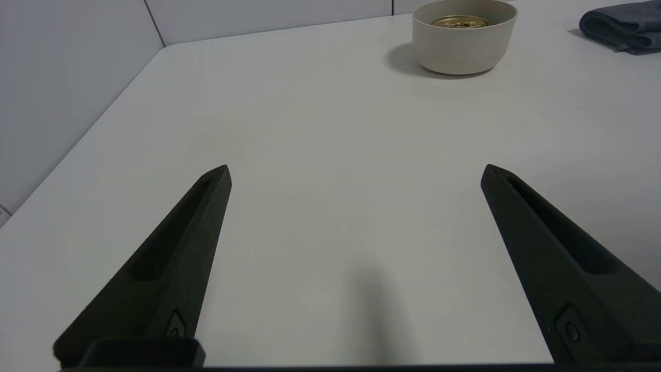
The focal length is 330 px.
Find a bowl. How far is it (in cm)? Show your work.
Pixel: (464, 49)
Endpoints: (412, 37), (510, 37)
Apparent size = 510 - 412 = 98 px
Real size ≈ 10.4 cm
Distance = focal length · real size / apparent size = 330 · 10.4 / 98 = 35.0 cm
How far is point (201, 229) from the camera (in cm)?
9.2
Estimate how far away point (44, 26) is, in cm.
34.4
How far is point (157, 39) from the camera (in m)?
0.576
